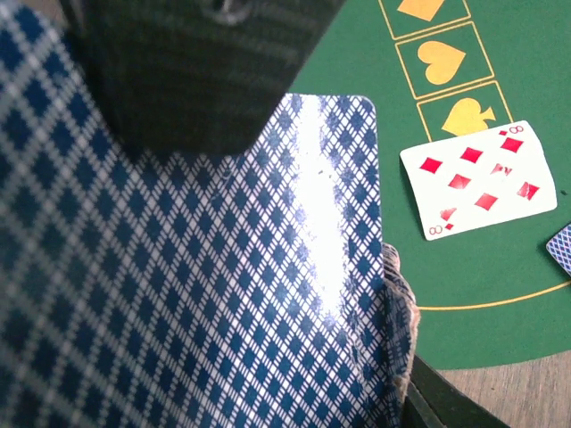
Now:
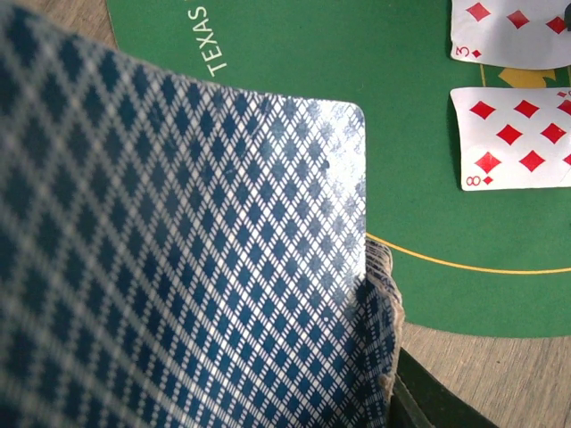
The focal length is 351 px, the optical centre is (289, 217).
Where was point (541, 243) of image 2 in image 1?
[511, 273]
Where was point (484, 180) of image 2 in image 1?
[445, 227]
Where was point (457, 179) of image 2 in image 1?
[420, 231]
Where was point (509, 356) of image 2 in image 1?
[502, 381]
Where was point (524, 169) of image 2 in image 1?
[480, 210]
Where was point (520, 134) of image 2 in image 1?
[469, 180]
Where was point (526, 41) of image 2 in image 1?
[460, 91]
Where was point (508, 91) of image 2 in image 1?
[452, 141]
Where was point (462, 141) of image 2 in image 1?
[417, 197]
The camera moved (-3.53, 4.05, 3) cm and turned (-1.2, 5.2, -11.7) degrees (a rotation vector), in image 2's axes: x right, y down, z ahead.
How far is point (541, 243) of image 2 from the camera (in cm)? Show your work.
In image 1: (511, 273)
Lens distortion: small
With the camera's turn undone = (511, 273) rotated by (1.2, -5.2, 11.7) degrees = (454, 301)
Disparity in x = 454 − 541 = -87 px
Pixels from centre = 454 − 289 = 165 px
Depth = (focal length × move right − pixels from centre × move ahead) / disparity = (351 × (-3.53) − 165 × 3) / (-87) = (-1239.03 − 495) / (-87) = -1734.03 / (-87) = 19.9 cm
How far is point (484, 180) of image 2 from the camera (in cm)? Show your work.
In image 1: (445, 227)
Lens distortion: small
With the camera's turn undone = (445, 227) rotated by (1.2, -5.2, 11.7) degrees = (404, 247)
Disparity in x = 404 − 484 = -80 px
Pixels from centre = 404 − 289 = 115 px
Depth = (focal length × move right − pixels from centre × move ahead) / disparity = (351 × (-3.53) − 115 × 3) / (-80) = (-1239.03 − 345) / (-80) = -1584.03 / (-80) = 19.8 cm
